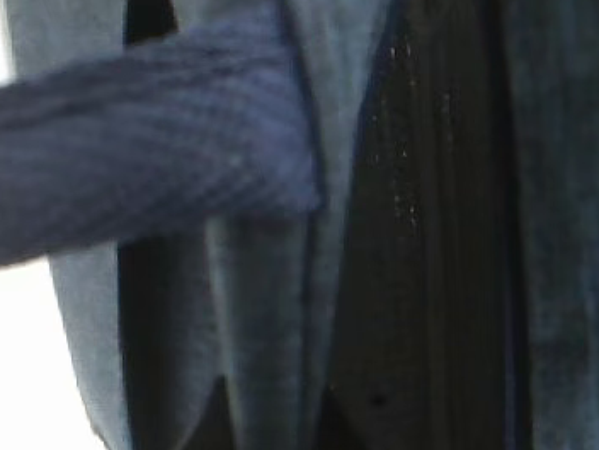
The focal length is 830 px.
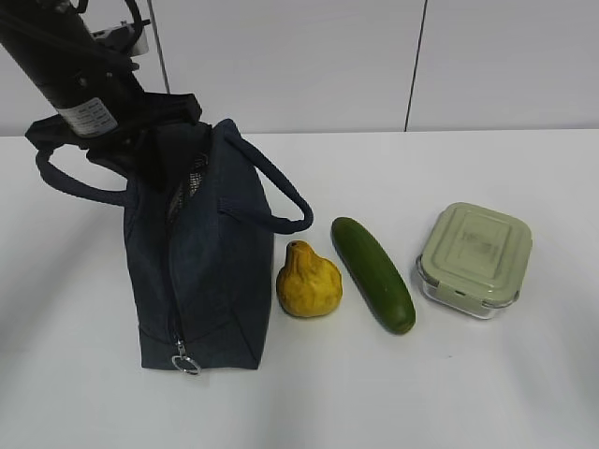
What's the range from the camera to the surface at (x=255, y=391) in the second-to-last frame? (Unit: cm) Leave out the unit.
8.7

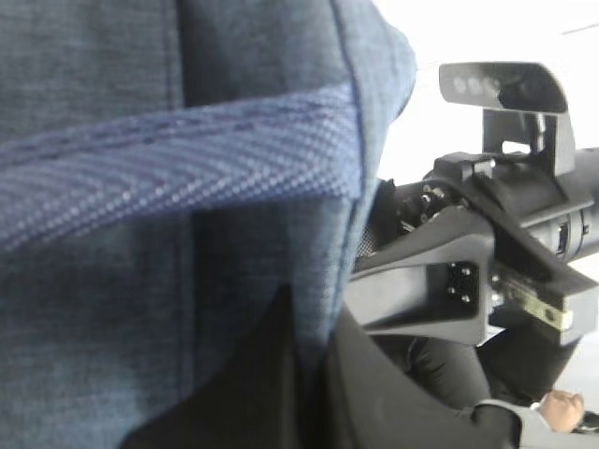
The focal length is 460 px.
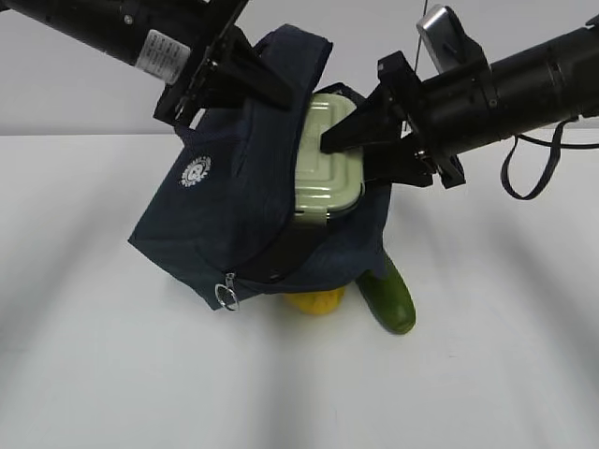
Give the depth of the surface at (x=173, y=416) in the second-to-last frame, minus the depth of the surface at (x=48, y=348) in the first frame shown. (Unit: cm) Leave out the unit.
-15.8

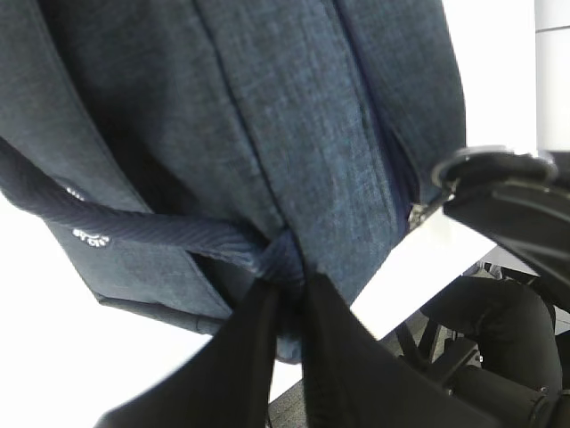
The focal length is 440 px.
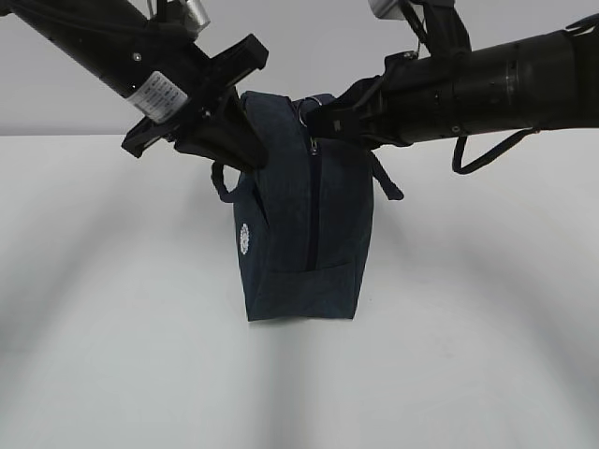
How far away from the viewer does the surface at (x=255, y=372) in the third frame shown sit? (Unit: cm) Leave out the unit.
7.8

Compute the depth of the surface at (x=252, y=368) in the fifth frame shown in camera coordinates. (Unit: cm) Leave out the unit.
7.5

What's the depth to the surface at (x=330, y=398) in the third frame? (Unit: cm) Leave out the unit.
7.2

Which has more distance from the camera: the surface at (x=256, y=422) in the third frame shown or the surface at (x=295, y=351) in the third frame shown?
surface at (x=295, y=351) in the third frame shown

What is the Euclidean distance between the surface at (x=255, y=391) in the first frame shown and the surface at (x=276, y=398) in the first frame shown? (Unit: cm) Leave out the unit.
0.2

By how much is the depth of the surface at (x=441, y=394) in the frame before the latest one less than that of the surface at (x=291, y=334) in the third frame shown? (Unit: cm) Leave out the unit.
2.5

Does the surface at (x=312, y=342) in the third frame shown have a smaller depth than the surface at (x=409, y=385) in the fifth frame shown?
No

